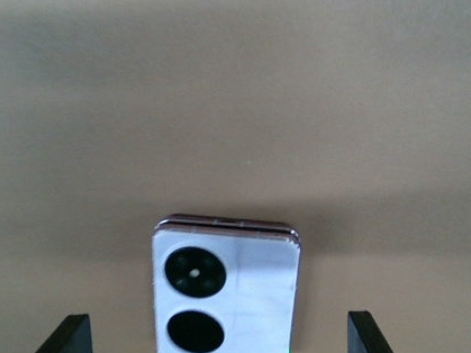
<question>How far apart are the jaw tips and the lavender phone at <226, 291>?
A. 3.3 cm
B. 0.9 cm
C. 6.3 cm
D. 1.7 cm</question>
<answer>C</answer>
